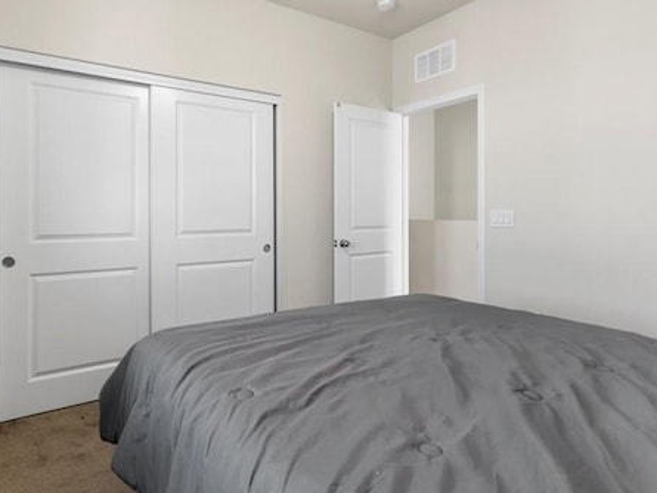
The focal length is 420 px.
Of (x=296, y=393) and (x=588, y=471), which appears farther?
(x=296, y=393)

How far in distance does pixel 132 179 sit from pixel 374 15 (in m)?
2.28

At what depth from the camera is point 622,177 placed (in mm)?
2556

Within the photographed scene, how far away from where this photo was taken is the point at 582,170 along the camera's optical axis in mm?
2717

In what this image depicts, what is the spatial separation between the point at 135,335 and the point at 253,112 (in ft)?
5.89

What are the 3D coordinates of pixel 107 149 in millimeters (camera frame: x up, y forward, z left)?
(607, 2519, 1393)

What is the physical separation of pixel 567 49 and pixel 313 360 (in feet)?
8.68

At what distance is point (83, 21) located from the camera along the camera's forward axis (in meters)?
2.35

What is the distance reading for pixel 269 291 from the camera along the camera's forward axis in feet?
10.7

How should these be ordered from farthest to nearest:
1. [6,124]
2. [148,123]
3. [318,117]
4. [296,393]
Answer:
[318,117]
[148,123]
[6,124]
[296,393]

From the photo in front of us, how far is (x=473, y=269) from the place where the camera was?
177 inches

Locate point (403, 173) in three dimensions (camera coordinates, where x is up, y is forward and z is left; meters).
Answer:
(0.66, 3.86, -0.66)

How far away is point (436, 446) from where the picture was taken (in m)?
0.81

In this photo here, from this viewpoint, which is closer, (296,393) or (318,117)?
(296,393)

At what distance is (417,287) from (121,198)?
3465 mm

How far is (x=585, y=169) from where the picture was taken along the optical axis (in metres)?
2.71

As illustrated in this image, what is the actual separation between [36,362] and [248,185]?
176cm

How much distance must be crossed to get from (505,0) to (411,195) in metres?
2.31

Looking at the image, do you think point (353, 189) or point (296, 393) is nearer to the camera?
point (296, 393)

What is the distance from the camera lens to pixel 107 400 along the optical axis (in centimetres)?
153

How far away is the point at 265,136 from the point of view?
3194mm

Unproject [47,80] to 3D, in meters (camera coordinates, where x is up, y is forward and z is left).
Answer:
(0.97, 2.30, 1.64)

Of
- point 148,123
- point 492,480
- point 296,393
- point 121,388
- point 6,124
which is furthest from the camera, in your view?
point 148,123
